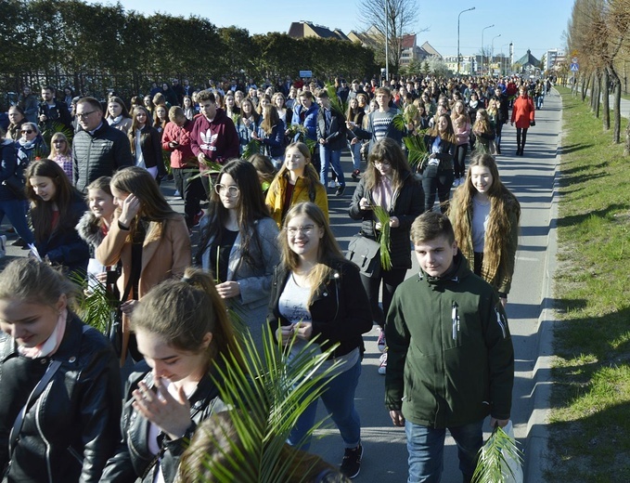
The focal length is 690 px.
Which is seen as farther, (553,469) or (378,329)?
(378,329)

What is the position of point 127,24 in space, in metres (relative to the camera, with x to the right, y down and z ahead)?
(-7.54, -8.72, 27.92)

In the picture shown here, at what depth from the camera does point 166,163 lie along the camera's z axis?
12.0 metres

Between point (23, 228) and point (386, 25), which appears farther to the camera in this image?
point (386, 25)

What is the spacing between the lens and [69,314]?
2916 mm

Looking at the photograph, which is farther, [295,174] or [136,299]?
[295,174]

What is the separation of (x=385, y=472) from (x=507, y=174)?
44.1 ft

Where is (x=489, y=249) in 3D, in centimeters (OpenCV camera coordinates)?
(134, 6, 531)

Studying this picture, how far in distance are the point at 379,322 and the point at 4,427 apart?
3666 mm

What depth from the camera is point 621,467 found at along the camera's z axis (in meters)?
4.02

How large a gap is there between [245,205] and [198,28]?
101ft

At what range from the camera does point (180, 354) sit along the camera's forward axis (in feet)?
8.17

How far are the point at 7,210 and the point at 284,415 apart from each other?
850 cm

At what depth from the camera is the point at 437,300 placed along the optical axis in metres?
3.46

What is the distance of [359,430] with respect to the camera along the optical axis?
4387mm

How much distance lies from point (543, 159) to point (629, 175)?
19.4 feet

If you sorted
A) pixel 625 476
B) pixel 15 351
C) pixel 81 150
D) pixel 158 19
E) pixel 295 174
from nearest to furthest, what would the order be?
pixel 15 351 < pixel 625 476 < pixel 295 174 < pixel 81 150 < pixel 158 19

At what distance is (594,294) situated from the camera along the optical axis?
7.14m

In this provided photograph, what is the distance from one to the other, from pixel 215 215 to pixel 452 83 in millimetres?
29668

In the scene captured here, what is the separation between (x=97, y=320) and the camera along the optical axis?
4.07 m

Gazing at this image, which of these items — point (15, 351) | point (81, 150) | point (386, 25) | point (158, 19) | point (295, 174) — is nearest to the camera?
point (15, 351)

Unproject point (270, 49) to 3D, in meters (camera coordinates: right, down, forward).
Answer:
(-2.71, -11.67, 42.25)

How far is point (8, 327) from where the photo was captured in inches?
110
